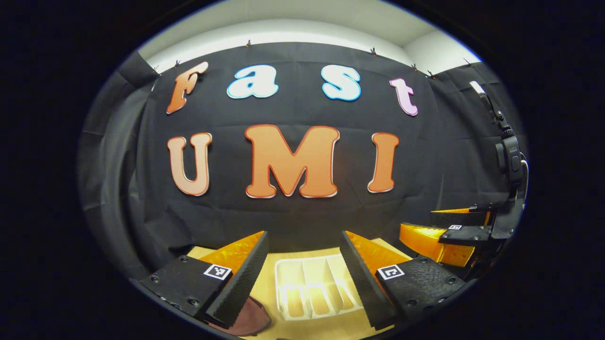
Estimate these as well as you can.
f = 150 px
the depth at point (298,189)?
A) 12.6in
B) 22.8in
B)

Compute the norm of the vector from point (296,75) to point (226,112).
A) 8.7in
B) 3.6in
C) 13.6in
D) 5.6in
C)

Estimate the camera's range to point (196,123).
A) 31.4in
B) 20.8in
B)

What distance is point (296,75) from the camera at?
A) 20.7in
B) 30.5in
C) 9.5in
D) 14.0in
A)

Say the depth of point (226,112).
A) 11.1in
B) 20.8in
B)

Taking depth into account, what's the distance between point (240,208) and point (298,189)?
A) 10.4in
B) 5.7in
A)

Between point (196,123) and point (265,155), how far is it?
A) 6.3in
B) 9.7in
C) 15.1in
C)

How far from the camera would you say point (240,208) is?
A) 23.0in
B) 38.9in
A)

